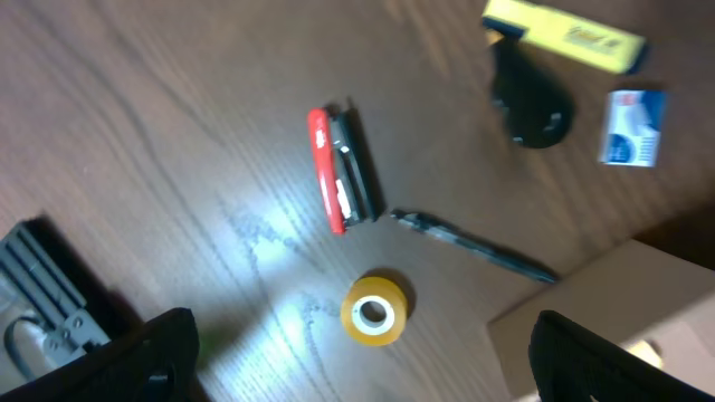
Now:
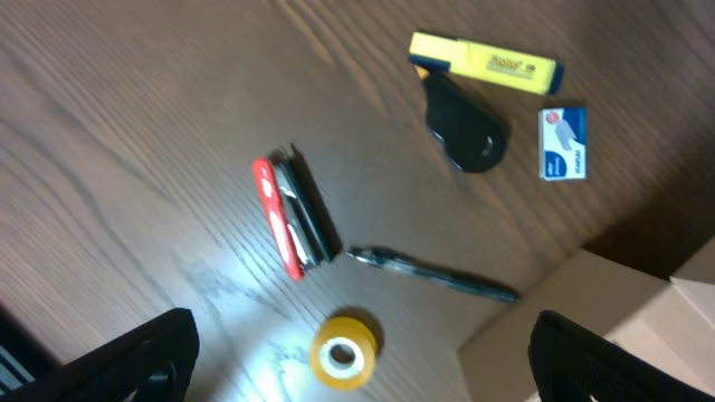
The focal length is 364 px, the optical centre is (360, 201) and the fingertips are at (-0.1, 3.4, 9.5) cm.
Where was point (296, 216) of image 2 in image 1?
[346, 171]
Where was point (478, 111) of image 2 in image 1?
[546, 85]
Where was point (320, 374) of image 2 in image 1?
[349, 328]
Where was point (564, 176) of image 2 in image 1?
[627, 163]
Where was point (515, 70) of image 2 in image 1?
[595, 45]
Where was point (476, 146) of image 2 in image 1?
[538, 122]
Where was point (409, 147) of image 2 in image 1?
[468, 115]
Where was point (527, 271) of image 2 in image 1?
[571, 255]
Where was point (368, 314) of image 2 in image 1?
[403, 277]
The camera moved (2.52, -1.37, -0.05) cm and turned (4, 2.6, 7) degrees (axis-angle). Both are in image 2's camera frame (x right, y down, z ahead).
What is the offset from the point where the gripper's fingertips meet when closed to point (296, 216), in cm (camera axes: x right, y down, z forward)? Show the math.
Match in image 1: (346, 171)
Lens distortion: small
With the camera's turn undone = (346, 171) rotated by (-4, -2.6, -7) degrees = (328, 199)
Parallax in x = 328 − 296 = 32 px
Pixels from centre = 328 − 360 = -32 px
Depth = (focal length × move right − pixels from centre × move ahead) / parallax = (364 × 2.52 − (-32) × (-0.05)) / 32 = (917.28 − 1.6) / 32 = 915.68 / 32 = 28.6 cm
Right of the camera = (x − centre x) × depth / focal length = (296 − 360) × 28.6 / 364 = -5.0 cm
Down from the camera = (y − centre y) × depth / focal length = (216 − 201) × 28.6 / 364 = 1.2 cm
Offset = (right, down, depth) − fingertips = (-5.0, 1.2, 28.6) − (-0.1, 3.4, 9.5) = (-4.9, -2.2, 19.1) cm
If I closed now, would that point be between the fingertips? no
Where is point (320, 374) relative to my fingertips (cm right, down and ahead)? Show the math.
Match in image 1: (349, 328)
Lens distortion: small
With the camera's turn undone = (349, 328) rotated by (-4, -2.6, -7) degrees = (350, 359)
Parallax in x = 350 − 320 = 30 px
Pixels from centre = 350 − 360 = -10 px
Depth = (focal length × move right − pixels from centre × move ahead) / parallax = (364 × 2.52 − (-10) × (-0.05)) / 30 = (917.28 − 0.5) / 30 = 916.78 / 30 = 30.6 cm
Right of the camera = (x − centre x) × depth / focal length = (320 − 360) × 30.6 / 364 = -3.4 cm
Down from the camera = (y − centre y) × depth / focal length = (374 − 201) × 30.6 / 364 = 14.5 cm
Offset = (right, down, depth) − fingertips = (-3.4, 14.5, 30.6) − (-0.1, 3.4, 9.5) = (-3.3, 11.1, 21.1) cm
If I closed now, would that point be between the fingertips? no
